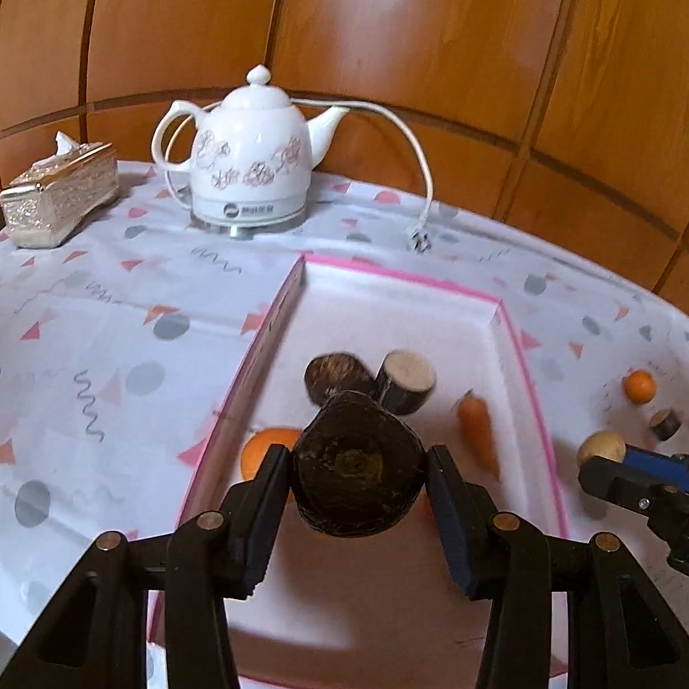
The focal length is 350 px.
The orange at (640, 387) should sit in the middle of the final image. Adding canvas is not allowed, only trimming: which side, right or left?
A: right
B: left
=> B
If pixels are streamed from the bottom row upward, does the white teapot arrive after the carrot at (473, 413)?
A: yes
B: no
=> A
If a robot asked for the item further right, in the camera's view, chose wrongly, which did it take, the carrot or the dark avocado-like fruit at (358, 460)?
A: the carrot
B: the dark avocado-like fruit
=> B
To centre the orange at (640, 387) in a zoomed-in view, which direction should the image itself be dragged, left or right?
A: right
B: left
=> B
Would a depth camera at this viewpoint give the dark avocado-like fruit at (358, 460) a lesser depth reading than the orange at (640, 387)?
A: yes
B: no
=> A
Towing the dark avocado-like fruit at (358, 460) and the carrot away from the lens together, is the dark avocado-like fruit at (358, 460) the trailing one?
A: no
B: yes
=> B
